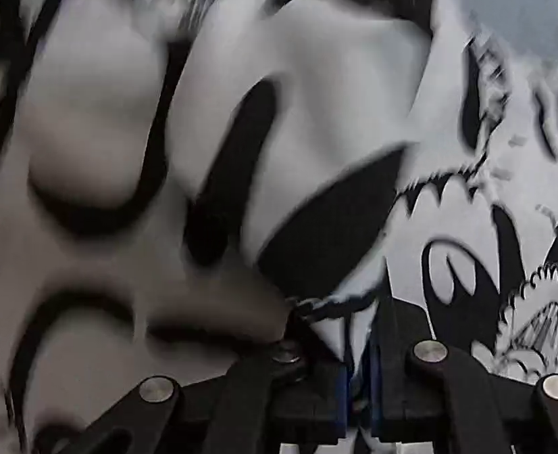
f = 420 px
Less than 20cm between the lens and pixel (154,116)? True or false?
True
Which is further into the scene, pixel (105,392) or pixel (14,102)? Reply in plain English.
Between pixel (14,102) and pixel (105,392), the one that lies farther from the camera is pixel (105,392).
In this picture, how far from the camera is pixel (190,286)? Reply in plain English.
The camera is separated from pixel (190,286) by 15.3cm.
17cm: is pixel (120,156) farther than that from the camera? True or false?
False
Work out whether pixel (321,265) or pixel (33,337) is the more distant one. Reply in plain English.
Between pixel (321,265) and pixel (33,337), the object deeper in the scene is pixel (33,337).
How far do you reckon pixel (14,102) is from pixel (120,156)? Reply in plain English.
Going straight from pixel (14,102) to pixel (120,156) covers 4.3cm.
